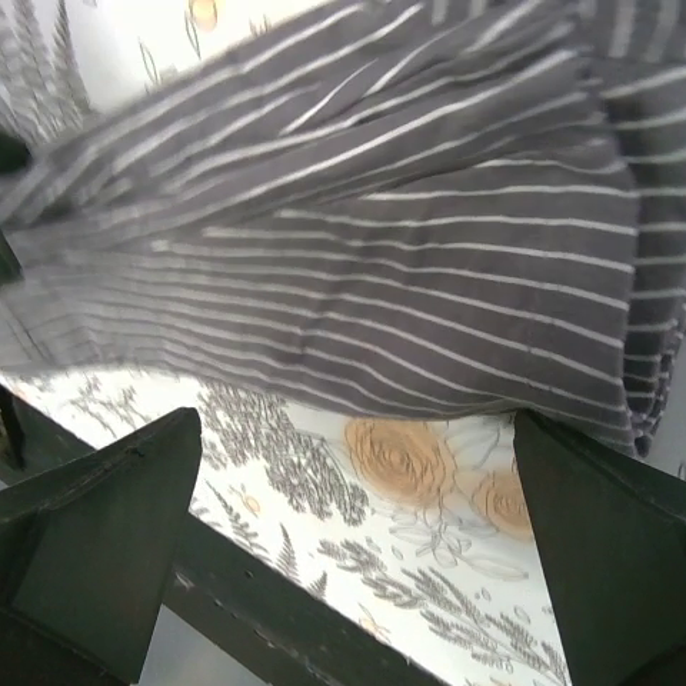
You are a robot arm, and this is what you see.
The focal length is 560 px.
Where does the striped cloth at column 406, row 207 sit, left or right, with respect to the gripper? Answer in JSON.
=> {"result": "right"}
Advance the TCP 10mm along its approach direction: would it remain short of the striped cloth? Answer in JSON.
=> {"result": true}
